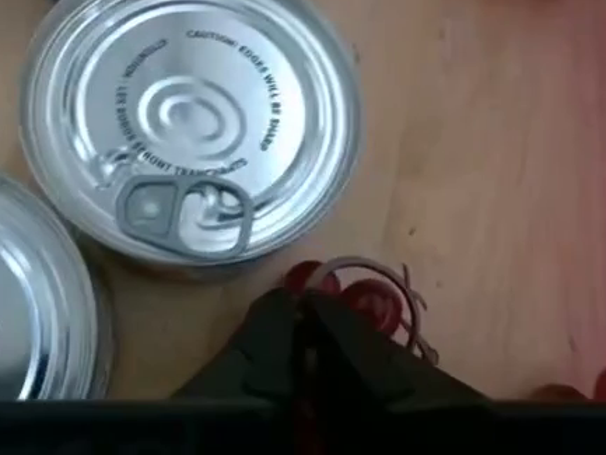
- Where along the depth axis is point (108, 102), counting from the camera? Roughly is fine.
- Around 0.10 m.
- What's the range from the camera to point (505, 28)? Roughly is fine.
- Around 0.18 m.
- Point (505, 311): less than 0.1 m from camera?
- No.
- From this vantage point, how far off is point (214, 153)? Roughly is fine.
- Around 0.10 m.
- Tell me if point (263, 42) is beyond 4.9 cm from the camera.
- Yes.
